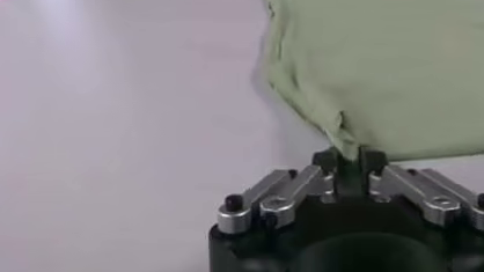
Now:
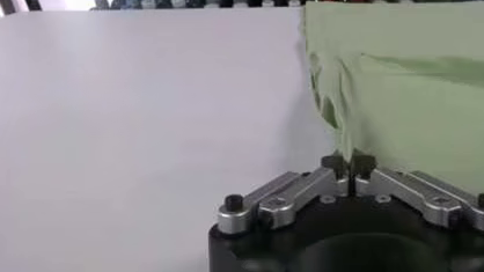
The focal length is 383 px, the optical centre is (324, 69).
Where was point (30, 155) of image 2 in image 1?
[71, 61]
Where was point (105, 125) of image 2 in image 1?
[120, 45]
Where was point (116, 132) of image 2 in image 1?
[128, 48]
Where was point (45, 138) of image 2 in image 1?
[79, 53]
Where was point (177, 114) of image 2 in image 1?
[171, 37]
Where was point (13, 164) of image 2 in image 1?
[60, 66]
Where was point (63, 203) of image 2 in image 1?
[99, 81]
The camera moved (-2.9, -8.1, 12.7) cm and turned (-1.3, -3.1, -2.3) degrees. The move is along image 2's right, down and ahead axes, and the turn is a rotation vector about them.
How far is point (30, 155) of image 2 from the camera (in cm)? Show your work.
Same point in image 1: (71, 61)
Lens distortion: small
Without the rotation = (71, 61) rotated by (1.3, 3.1, 2.3) degrees = (100, 43)
Disparity in y = 43 - 155 = -112 px
Pixels from centre = 43 - 69 = -26 px
Depth = (focal length * move down - pixels from centre * move ahead) / disparity = (383 * (-8.1) - (-26) * 12.7) / (-112) = (-3102.3 - (-330.2)) / (-112) = -2772.1 / (-112) = 24.8 cm
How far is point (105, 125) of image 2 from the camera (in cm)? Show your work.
Same point in image 1: (120, 45)
Lens distortion: small
Without the rotation = (120, 45) rotated by (1.3, 3.1, 2.3) degrees = (147, 29)
Disparity in y = 29 - 125 = -96 px
Pixels from centre = 29 - 69 = -40 px
Depth = (focal length * move down - pixels from centre * move ahead) / disparity = (383 * (-8.1) - (-40) * 12.7) / (-96) = (-3102.3 - (-508)) / (-96) = -2594.3 / (-96) = 27.0 cm
